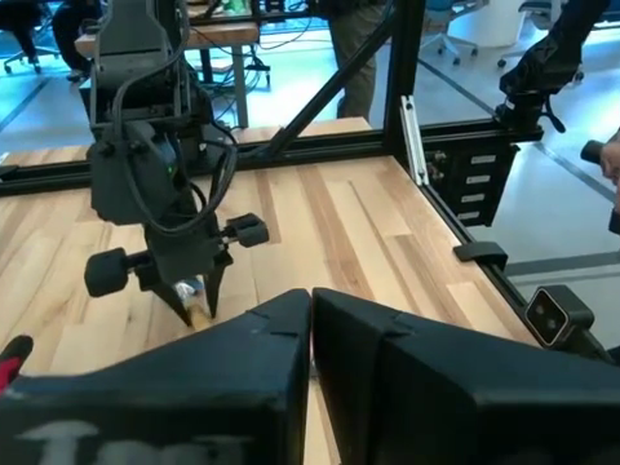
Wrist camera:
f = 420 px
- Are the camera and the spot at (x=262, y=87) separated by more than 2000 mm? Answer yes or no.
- yes
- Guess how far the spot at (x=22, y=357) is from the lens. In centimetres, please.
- 35.1 cm
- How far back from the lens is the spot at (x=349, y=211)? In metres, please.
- 0.638 m
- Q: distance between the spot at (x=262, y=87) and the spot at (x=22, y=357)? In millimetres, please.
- 3217 mm
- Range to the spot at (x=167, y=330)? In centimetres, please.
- 44.9 cm
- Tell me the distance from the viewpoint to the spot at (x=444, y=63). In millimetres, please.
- 3931 mm
